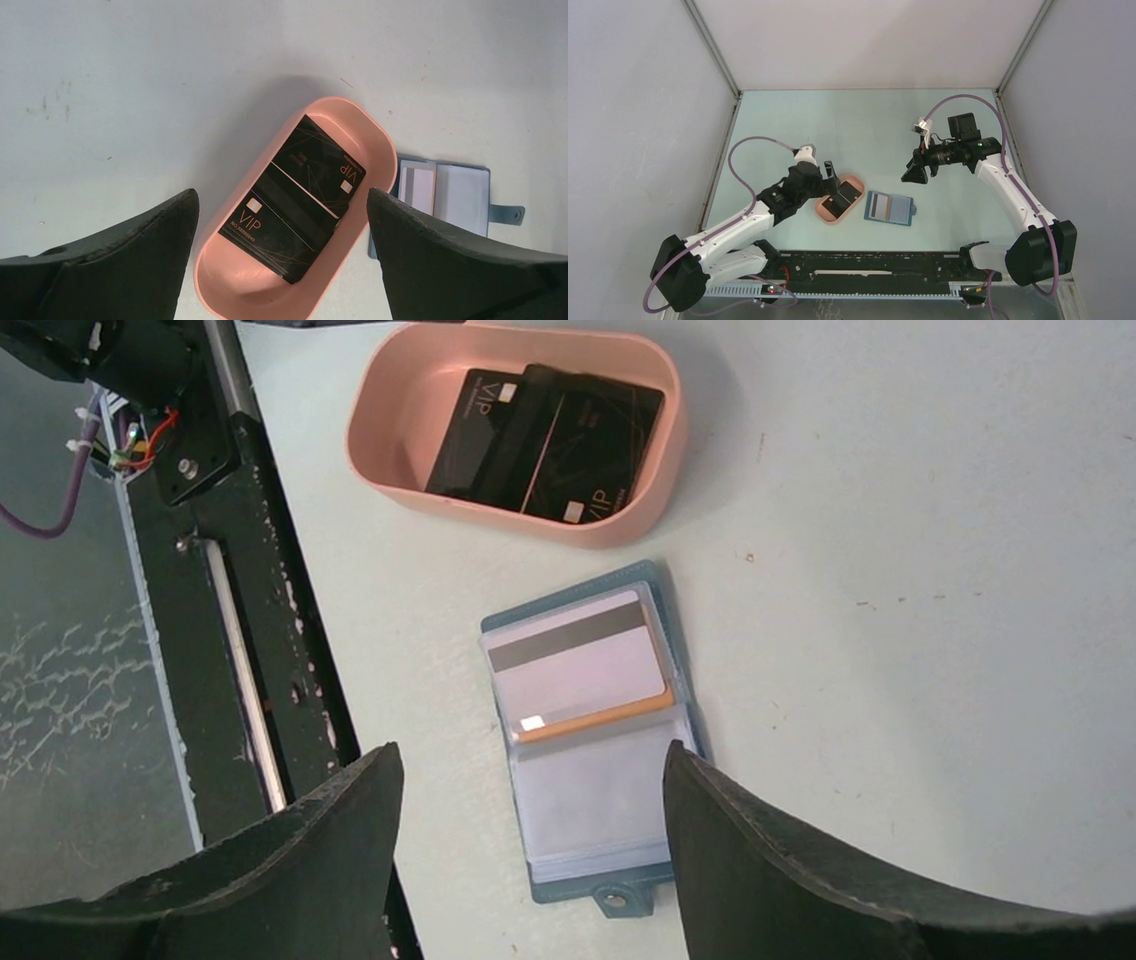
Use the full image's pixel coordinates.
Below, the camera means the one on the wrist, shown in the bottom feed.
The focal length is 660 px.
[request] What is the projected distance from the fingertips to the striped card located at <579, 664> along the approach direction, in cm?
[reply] Roughly 14.2 centimeters.
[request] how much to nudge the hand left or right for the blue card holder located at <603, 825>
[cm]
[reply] Estimate: 3.4 centimeters right.
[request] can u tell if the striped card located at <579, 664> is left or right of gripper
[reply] Right, no doubt.
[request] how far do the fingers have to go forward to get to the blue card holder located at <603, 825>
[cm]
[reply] Looks like 7.2 centimeters.
